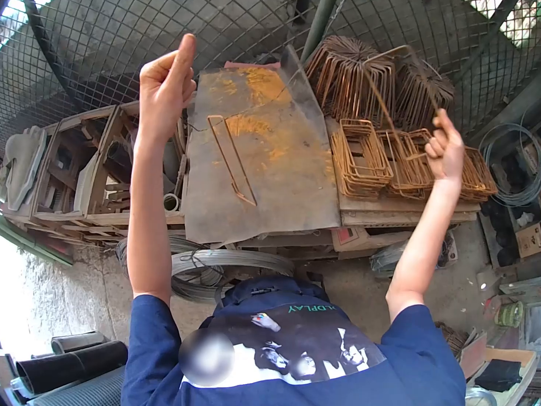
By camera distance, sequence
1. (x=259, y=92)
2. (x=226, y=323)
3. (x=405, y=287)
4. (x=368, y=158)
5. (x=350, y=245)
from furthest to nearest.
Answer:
(x=350, y=245) → (x=259, y=92) → (x=368, y=158) → (x=405, y=287) → (x=226, y=323)

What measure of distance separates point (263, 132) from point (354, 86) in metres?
0.289

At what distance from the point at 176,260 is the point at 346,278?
112.3cm

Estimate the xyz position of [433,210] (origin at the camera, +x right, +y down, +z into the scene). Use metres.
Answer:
(0.285, 0.014, 0.325)

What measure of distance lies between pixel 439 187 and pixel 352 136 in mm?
351

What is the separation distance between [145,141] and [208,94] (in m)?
0.524

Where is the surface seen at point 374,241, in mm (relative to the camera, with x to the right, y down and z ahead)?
(326, 123, 656)

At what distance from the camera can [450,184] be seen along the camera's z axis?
0.295m

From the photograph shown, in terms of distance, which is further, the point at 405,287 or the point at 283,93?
the point at 283,93

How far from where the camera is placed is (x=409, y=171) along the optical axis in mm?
553

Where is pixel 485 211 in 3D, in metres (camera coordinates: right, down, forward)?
(2.238, 0.093, 1.563)

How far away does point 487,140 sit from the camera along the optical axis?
4.210ft

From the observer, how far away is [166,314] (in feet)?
0.921

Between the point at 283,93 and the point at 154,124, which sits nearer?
the point at 154,124

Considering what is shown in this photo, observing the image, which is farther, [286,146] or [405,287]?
[286,146]

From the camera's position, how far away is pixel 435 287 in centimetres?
143.3

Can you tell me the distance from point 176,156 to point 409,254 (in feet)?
3.687

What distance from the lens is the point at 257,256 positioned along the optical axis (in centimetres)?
91.5

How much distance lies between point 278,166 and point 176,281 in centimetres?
95.3

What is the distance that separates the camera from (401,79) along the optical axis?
582 mm

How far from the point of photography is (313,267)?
4.677 feet

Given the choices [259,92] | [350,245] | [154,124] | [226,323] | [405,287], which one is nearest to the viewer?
[154,124]

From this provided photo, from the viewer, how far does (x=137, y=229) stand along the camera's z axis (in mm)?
256
